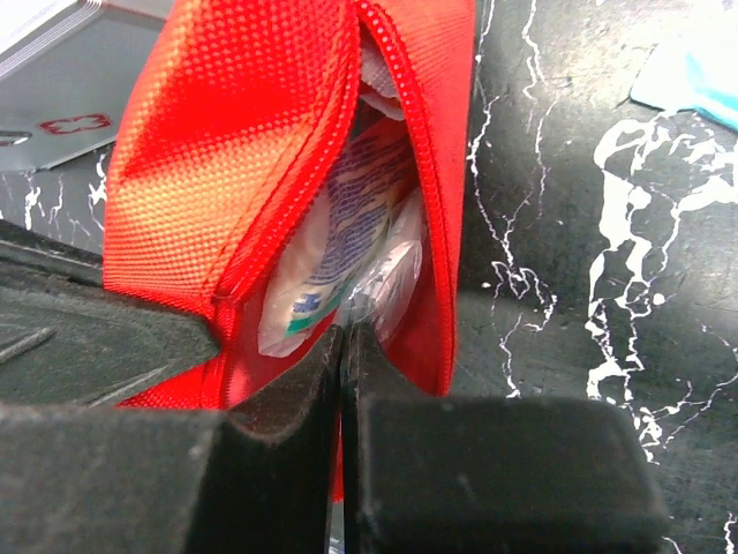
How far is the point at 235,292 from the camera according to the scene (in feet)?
0.293

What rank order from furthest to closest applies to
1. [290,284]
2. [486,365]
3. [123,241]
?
1. [486,365]
2. [290,284]
3. [123,241]

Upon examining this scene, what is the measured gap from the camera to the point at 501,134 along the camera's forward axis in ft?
0.647

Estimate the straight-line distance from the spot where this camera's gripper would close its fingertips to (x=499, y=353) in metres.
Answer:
0.107

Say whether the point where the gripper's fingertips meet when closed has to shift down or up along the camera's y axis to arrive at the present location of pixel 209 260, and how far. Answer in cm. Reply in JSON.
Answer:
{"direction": "up", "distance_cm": 2.1}

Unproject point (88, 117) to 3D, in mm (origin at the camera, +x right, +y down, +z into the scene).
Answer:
(-146, -85, 232)

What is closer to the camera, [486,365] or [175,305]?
[175,305]

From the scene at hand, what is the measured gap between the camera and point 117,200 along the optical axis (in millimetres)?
80

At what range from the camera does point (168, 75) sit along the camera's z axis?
0.068m

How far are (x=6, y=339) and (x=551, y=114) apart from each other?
19.6 cm

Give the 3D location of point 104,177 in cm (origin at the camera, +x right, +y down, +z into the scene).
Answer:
(-18.6, -7.3, 31.5)

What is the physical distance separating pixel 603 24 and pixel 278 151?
0.161m

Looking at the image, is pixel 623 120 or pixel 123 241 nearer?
pixel 123 241

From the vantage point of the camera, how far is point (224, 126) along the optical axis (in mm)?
75

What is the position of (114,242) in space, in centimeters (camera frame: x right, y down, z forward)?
(-5.0, -0.7, 8.8)

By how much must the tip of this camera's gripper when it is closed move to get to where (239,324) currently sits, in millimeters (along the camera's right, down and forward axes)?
(-24, -6, -37)

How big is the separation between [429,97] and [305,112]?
0.034 m

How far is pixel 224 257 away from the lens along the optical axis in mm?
83

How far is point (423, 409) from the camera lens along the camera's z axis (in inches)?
1.33

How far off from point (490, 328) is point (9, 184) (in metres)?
0.393

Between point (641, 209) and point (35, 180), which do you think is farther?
point (35, 180)

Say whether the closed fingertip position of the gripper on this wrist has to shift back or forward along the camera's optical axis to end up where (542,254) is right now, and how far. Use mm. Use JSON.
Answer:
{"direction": "forward", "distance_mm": 54}

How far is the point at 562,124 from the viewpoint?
18.6cm

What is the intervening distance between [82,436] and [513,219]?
0.646ft

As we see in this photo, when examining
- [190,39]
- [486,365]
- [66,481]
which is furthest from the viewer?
[486,365]

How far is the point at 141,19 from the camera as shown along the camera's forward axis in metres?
0.144

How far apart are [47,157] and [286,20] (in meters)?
0.310
